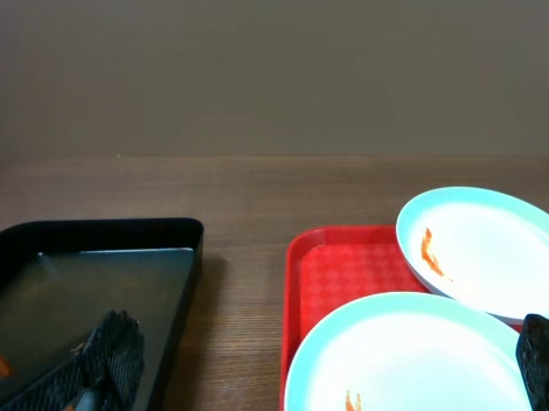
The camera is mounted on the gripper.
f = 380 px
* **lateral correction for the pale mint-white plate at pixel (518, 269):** Right.
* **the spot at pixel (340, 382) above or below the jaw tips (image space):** Below.
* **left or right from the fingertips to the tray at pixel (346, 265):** Right.
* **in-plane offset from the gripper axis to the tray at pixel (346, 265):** 16mm to the right and 151mm down.
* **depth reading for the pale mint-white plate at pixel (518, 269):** 375mm.
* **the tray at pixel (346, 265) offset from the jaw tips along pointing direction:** 241mm.
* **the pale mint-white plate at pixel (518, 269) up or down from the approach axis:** Down.
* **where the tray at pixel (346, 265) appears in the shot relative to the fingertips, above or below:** Above.
